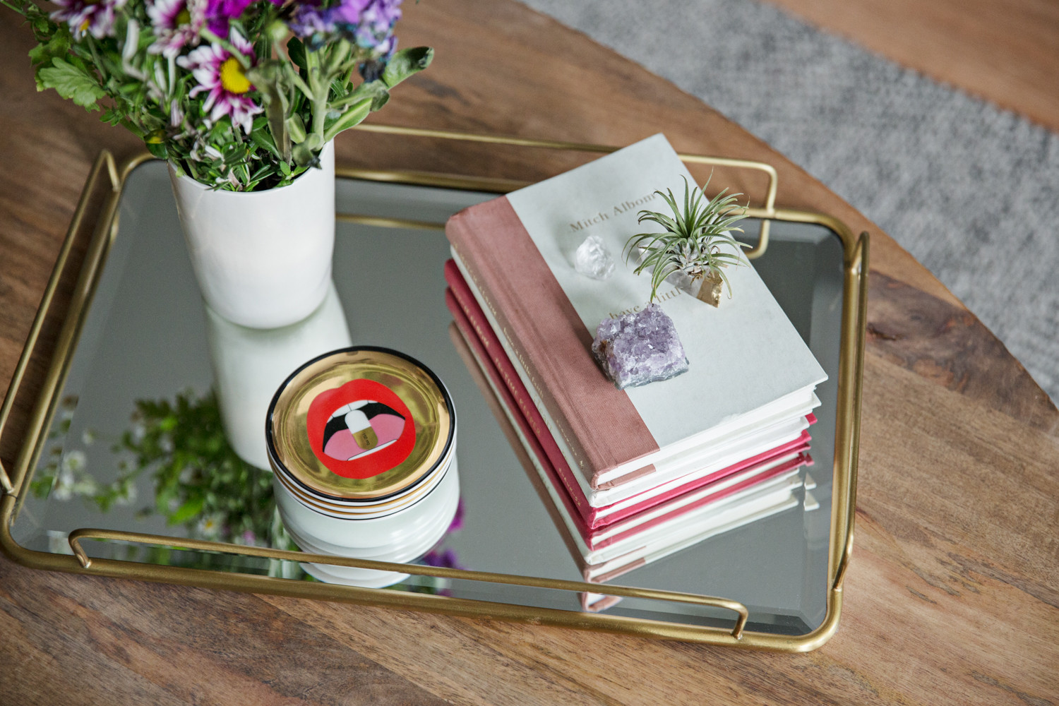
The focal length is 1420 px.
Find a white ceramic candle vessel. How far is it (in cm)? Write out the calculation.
Pixel: (363, 462)
Edges: (355, 347), (374, 587)
Span in pixels = sqrt((374 - 355)**2 + (587 - 347)**2) = 241 px
True span ~ 12.7 cm
Depth = focal length * true span / span in pixels = 1420 * 12.7 / 241 = 74.8 cm
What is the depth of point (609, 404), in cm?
73.0
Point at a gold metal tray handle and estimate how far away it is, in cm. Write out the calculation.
Pixel: (402, 570)
Edges: (69, 539), (747, 613)
Span in pixels = sqrt((747 - 69)**2 + (613 - 539)**2) = 682 px
True span ~ 34.9 cm
Depth = focal length * true span / span in pixels = 1420 * 34.9 / 682 = 72.7 cm
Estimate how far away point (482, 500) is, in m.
0.78
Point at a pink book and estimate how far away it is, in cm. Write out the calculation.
Pixel: (576, 304)
Edges: (484, 202), (776, 437)
Span in pixels = sqrt((776 - 484)**2 + (437 - 202)**2) = 375 px
True span ~ 20.0 cm
Depth = focal length * true span / span in pixels = 1420 * 20.0 / 375 = 75.7 cm
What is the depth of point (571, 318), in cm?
76.1
